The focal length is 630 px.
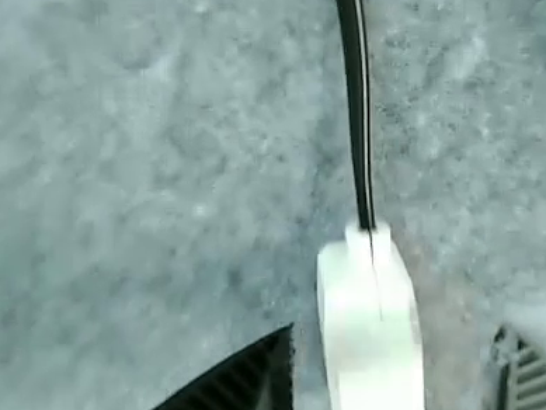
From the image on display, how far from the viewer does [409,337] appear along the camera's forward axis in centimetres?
12.7

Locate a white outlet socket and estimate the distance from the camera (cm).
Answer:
(369, 354), 12.7 cm

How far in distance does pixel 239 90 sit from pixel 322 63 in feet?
0.057

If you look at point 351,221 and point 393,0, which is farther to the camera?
point 351,221

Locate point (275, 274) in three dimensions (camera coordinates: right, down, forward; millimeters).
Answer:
(1, 17, 152)

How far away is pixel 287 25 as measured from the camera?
0.124 m

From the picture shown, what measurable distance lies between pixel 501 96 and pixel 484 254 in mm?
39

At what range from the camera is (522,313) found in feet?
0.519

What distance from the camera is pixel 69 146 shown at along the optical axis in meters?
0.135

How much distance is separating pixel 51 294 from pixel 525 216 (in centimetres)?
11.3

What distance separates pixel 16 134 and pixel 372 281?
3.08 inches

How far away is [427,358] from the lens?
165 mm

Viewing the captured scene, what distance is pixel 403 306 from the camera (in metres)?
0.127

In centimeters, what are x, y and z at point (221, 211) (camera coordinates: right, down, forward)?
(-1.2, 0.1, 14.3)

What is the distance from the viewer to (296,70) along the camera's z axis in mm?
128

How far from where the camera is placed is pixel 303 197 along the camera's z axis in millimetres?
142

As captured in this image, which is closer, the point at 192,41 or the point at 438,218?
the point at 192,41

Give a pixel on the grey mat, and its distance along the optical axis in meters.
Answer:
(86, 128), 0.134 meters
